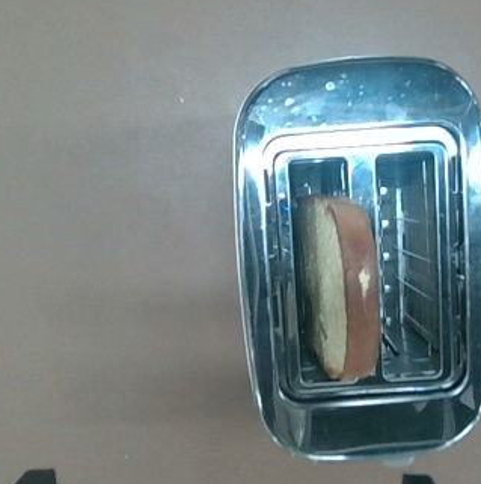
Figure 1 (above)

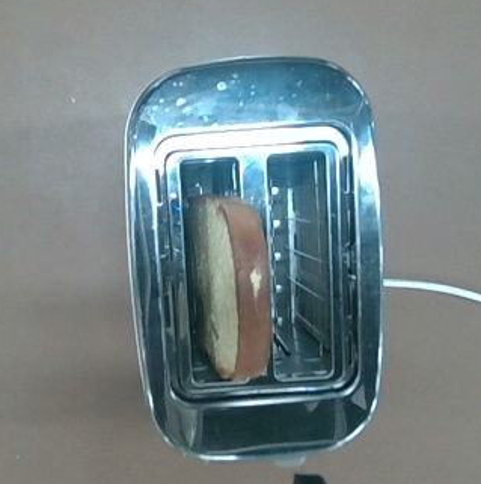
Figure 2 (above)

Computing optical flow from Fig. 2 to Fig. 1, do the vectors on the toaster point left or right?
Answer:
right
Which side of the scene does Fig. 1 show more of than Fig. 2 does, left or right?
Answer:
left
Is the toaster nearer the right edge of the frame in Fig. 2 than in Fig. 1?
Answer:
no
